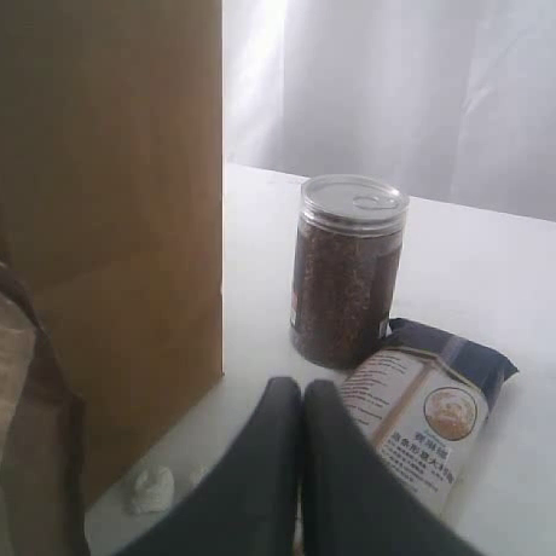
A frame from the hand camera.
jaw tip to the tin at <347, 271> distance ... 277 millimeters.
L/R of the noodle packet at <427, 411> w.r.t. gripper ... Right.
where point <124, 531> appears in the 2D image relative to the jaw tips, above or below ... Below.
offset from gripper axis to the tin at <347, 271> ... Right by 33 millimeters and down by 70 millimeters.
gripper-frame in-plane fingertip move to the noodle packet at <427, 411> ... Right by 76 millimeters and down by 133 millimeters.
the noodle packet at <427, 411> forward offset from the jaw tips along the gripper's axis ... 197 millimeters.
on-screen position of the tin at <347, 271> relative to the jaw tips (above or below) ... Above.
